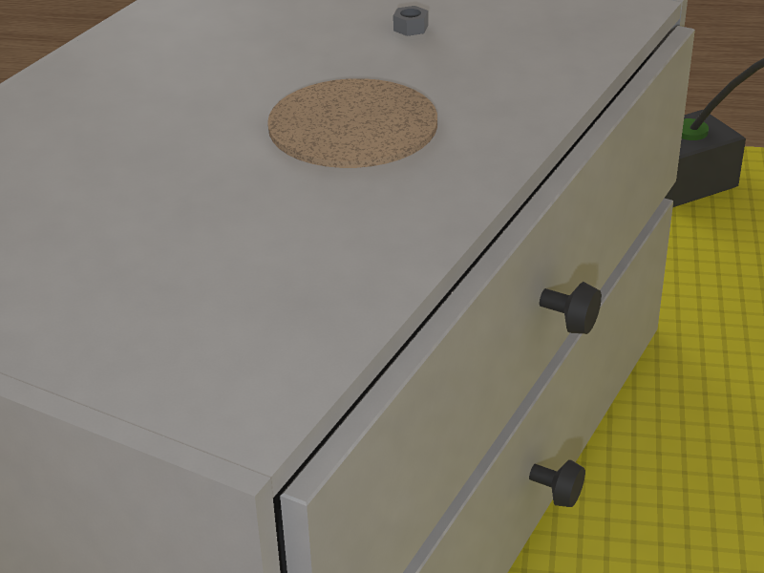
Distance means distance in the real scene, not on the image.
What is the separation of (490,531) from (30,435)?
28.6 cm

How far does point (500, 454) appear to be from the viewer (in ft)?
2.332

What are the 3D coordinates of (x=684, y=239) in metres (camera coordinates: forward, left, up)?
(1.089, -0.247, 0.039)

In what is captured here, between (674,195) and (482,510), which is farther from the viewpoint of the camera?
(674,195)

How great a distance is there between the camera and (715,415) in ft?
2.998

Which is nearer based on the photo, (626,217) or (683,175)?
(626,217)

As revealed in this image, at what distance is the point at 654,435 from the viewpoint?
0.899 m

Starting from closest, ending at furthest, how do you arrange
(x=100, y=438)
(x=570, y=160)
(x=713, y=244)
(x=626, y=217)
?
(x=100, y=438) → (x=570, y=160) → (x=626, y=217) → (x=713, y=244)

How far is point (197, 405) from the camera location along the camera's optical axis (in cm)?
53.3

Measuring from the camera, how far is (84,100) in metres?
0.746

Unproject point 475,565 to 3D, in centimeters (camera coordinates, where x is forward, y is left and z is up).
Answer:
(72.4, -5.1, -15.2)

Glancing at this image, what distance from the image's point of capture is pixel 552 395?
77.0 cm

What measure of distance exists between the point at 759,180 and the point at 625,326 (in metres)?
0.347

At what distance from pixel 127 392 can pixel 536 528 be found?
370 mm

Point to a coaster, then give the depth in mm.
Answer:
[352,123], 709 mm

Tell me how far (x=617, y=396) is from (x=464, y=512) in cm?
28.1

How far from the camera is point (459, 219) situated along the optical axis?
639mm

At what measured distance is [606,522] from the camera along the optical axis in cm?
83.6
